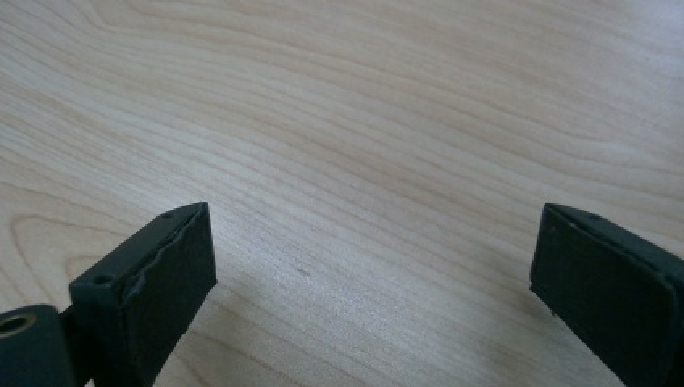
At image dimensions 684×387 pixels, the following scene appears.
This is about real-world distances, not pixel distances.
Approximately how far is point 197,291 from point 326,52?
0.12 meters

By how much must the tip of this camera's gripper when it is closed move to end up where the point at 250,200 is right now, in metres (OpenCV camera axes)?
(-0.040, -0.004, 0.007)

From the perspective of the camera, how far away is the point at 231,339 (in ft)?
0.32

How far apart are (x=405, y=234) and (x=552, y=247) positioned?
0.140 ft

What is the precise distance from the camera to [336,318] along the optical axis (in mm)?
100

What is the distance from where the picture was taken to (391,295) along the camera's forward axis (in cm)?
10.3

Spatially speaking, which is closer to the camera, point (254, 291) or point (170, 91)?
point (254, 291)

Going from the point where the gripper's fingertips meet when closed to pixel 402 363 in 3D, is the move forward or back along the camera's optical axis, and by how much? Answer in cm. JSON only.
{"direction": "back", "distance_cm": 1.9}

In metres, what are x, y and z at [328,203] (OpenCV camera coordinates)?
(-0.004, 0.004, 0.118)

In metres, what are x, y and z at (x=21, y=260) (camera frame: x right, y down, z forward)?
(-0.101, 0.021, 0.110)

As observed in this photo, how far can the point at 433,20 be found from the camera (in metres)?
0.17

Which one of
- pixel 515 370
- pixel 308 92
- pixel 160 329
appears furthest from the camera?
pixel 308 92

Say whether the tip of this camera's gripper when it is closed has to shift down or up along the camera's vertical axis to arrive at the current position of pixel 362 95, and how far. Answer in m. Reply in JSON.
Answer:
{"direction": "up", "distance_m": 0.046}

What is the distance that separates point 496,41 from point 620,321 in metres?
0.13

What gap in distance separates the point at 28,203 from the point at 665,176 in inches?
8.71

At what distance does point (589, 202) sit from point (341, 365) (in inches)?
3.80

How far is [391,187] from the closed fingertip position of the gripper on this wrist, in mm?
15

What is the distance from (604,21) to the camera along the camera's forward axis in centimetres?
16.4

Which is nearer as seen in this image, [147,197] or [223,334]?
[223,334]

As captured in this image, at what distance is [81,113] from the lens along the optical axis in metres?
0.14

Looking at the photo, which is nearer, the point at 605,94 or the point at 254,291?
the point at 254,291

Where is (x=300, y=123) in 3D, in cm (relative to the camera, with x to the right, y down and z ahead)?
(-1.6, -2.7, 13.6)

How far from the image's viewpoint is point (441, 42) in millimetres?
159

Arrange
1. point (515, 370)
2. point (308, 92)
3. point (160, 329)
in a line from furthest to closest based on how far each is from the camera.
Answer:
point (308, 92), point (515, 370), point (160, 329)

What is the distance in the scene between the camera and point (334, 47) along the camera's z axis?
15.8 cm

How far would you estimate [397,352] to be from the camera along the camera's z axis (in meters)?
0.10

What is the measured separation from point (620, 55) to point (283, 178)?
0.509 ft
